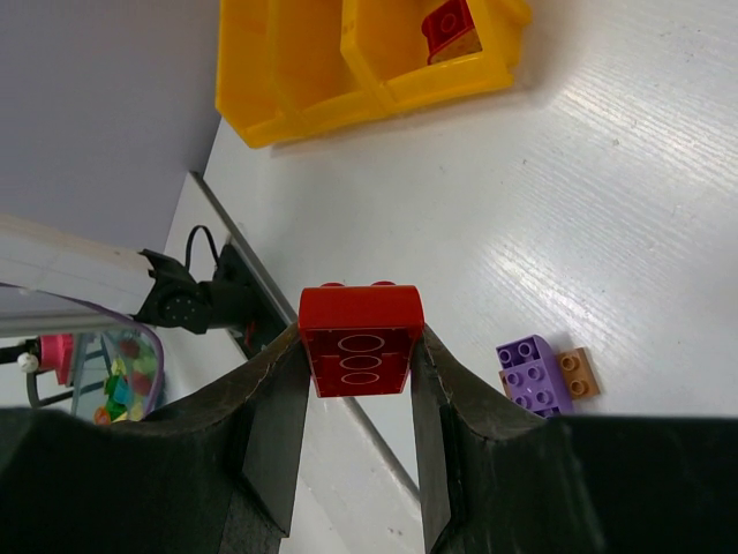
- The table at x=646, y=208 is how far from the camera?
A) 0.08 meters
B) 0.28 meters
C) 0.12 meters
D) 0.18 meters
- B)
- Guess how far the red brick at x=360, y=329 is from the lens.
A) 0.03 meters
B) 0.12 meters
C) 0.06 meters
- B)
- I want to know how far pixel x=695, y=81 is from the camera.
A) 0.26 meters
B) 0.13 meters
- A)
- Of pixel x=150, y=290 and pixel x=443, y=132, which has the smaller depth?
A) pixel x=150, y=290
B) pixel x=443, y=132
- B)
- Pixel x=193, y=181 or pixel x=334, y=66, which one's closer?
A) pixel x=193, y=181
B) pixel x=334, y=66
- B)
